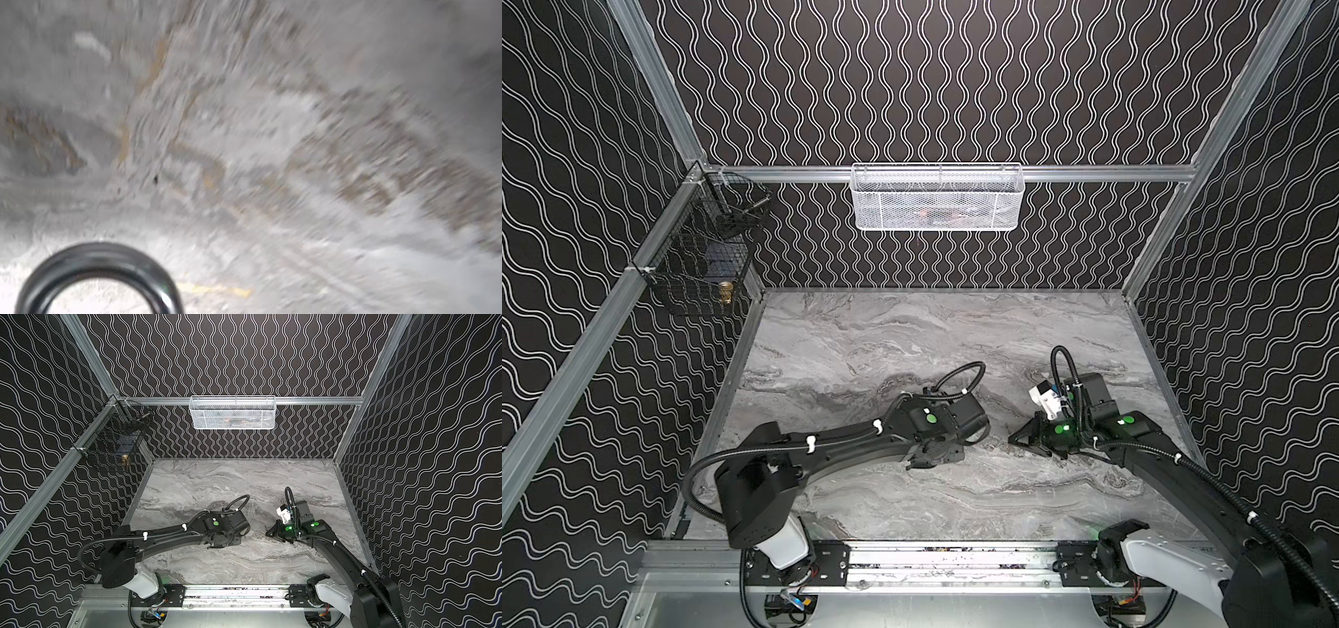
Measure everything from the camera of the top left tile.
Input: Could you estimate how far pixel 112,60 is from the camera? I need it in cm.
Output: 15.7 cm.
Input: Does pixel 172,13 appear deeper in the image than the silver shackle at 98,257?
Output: Yes.
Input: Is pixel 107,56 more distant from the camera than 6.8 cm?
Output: Yes.
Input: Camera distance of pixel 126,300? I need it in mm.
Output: 168 mm, roughly.
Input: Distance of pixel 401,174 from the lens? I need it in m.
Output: The camera is 0.215 m from pixel 401,174.
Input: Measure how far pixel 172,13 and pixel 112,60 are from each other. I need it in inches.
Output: Straight line: 1.1 in.
